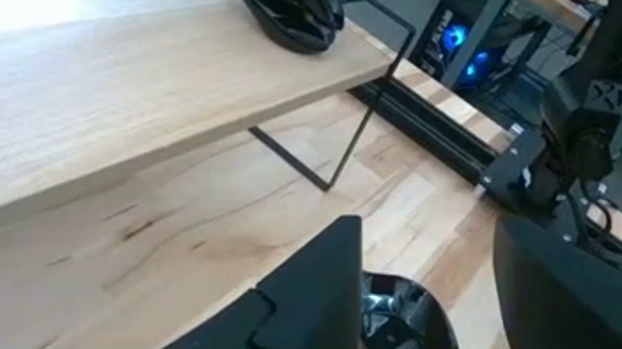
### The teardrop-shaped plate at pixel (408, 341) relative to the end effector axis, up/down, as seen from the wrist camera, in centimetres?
21.9 cm down

